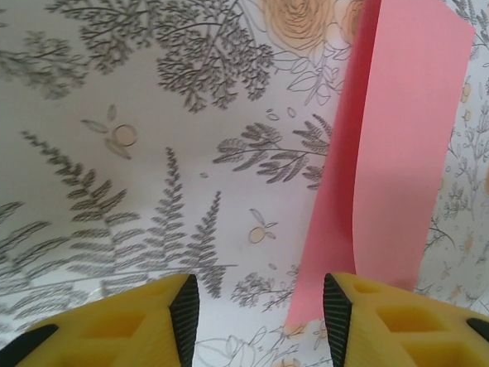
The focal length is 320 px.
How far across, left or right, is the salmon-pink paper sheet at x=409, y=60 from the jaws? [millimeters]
right 86 millimeters
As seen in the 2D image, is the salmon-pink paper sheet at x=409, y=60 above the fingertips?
yes
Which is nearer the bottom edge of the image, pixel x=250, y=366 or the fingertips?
pixel x=250, y=366
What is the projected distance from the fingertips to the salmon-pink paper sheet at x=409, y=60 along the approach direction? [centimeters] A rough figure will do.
12 centimeters
